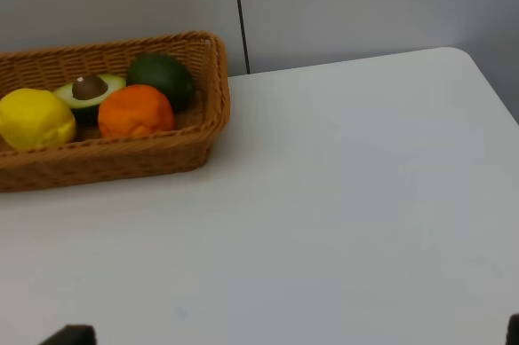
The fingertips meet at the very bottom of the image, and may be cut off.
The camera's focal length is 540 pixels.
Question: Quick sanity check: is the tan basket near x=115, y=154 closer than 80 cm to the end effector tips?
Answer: Yes

